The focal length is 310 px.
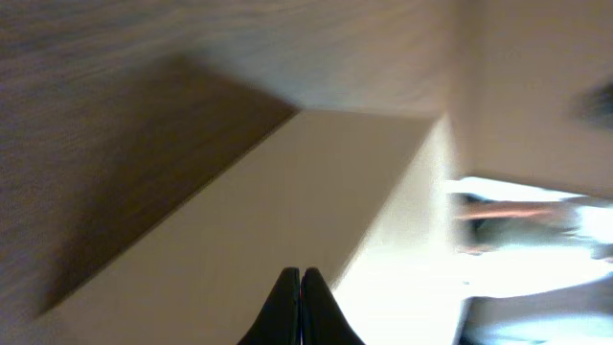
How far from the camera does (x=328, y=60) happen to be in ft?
0.820

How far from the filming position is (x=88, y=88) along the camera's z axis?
0.388ft

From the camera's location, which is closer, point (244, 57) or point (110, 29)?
point (110, 29)

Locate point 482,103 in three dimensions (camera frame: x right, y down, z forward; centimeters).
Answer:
(47.1, -18.8, 83.7)

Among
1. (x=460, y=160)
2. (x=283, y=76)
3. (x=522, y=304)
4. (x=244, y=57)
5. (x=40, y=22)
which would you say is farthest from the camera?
(x=460, y=160)

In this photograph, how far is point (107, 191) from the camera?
0.427ft

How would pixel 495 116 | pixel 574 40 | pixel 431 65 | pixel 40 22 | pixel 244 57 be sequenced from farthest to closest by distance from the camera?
pixel 495 116
pixel 574 40
pixel 431 65
pixel 244 57
pixel 40 22

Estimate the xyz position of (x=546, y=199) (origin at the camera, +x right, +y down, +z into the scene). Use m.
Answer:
(0.669, 0.075, 0.865)

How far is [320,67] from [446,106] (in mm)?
517

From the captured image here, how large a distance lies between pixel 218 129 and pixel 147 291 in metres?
0.089

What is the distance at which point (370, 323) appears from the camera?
124 mm

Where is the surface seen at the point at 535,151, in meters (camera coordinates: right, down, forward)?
(0.607, -0.057, 0.822)

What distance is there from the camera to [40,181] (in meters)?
0.111

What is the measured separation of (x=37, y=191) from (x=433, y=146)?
0.592ft

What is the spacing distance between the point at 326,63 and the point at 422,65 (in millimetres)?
277

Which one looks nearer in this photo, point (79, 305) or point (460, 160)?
point (79, 305)

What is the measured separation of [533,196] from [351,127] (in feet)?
3.041

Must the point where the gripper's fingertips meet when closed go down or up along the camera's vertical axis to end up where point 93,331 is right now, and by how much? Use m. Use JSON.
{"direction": "down", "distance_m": 0.022}

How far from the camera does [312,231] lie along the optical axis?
12.8cm

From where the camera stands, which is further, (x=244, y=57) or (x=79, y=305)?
(x=244, y=57)

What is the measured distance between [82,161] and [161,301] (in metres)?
0.062

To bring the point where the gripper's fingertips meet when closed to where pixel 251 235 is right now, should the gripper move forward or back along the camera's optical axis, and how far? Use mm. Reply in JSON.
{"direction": "forward", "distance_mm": 38}

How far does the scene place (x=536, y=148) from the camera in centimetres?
81.7

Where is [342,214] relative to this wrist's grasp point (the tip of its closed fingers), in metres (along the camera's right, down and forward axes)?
(0.015, -0.016, 0.038)

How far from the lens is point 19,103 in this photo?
0.103m

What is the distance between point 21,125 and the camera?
4.10 inches

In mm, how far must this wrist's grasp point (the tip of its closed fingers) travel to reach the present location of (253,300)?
23
